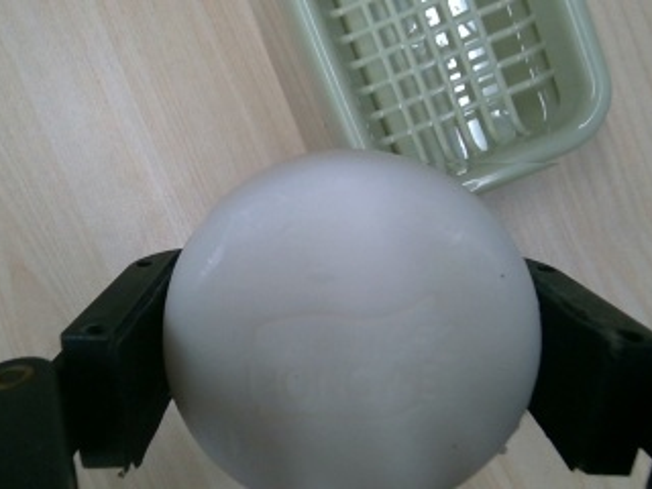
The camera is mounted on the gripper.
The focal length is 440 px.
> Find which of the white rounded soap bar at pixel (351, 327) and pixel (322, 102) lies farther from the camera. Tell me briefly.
Pixel (322, 102) is the more distant one.
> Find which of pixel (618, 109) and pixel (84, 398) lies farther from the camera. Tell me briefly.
Pixel (618, 109) is the more distant one.
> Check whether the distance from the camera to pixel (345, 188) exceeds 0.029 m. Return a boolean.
True
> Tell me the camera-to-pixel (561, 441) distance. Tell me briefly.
Approximately 0.078 m.
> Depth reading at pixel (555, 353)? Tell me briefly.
It's 0.080 m away.
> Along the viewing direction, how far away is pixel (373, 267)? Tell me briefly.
Maybe 0.066 m.
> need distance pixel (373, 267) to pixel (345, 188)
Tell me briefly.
About 0.013 m apart.
